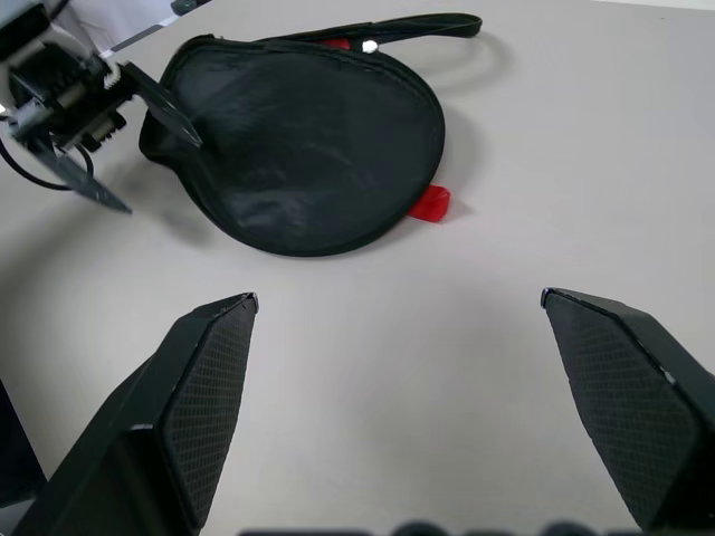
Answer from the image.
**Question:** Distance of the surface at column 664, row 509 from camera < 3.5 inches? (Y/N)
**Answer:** Y

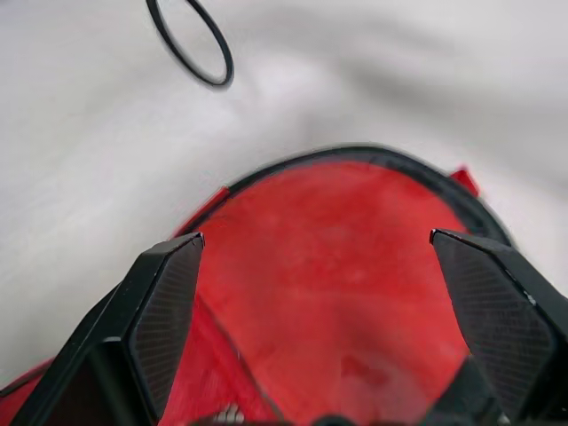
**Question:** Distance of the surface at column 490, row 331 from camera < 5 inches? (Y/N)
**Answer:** Y

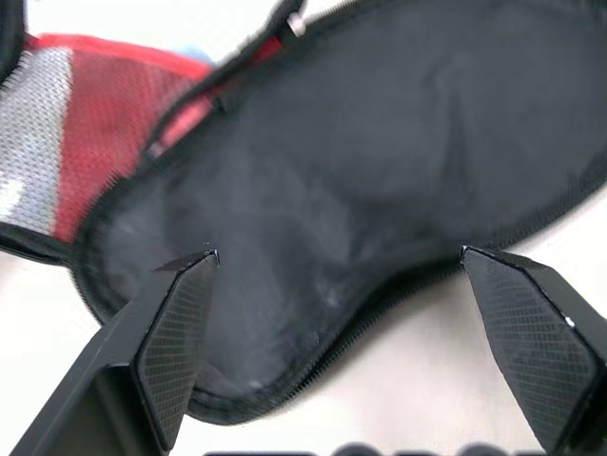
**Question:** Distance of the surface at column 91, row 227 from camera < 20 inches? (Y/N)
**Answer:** Y

